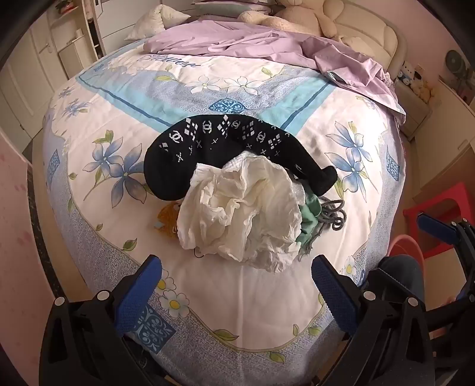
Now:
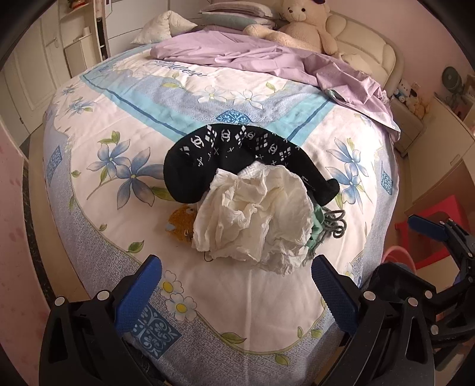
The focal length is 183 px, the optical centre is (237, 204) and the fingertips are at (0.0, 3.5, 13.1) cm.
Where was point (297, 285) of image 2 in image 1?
[292, 283]
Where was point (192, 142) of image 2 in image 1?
[170, 137]
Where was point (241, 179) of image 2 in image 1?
[223, 172]
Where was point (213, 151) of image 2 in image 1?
[195, 144]
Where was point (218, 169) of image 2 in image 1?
[197, 163]
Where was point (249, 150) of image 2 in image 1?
[236, 139]
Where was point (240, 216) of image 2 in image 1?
[221, 213]
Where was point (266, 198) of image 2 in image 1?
[250, 192]
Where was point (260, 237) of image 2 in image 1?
[242, 235]
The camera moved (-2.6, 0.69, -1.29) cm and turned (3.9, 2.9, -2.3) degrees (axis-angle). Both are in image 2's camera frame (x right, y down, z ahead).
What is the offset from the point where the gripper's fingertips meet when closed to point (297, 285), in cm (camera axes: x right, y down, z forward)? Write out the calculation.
In image 1: (292, 283)
Lens distortion: too large to triangulate
Depth ≈ 22.4 cm
Right of the camera ≈ 8.2 cm
Down from the camera ≈ 11.0 cm
From the fingertips = (right, down, depth) - fingertips = (8.2, 11.0, 22.4) - (0.0, 3.5, 13.1) = (8.2, 7.5, 9.3) cm
Is that point where the fingertips would close? no
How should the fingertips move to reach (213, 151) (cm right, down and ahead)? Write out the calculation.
In image 1: (195, 144)
Lens distortion: small
With the camera's turn undone = (195, 144) rotated by (-3.9, -2.9, 2.3) degrees = (188, 155)
Shift in x = 188 - 213 = -25 px
Pixels from centre = 188 - 237 = -49 px
Depth = (focal length × move right - pixels from centre × move ahead) / shift = (183 × (-2.6) - (-49) × (-1.29)) / (-25) = (-475.8 - 63.21) / (-25) = -539.01 / (-25) = 21.6 cm
Right of the camera ≈ -2.9 cm
Down from the camera ≈ -6.5 cm
From the fingertips = (right, down, depth) - fingertips = (-2.9, -6.5, 21.6) - (0.0, 3.5, 13.1) = (-2.9, -10.0, 8.5) cm
Is that point where the fingertips would close? no
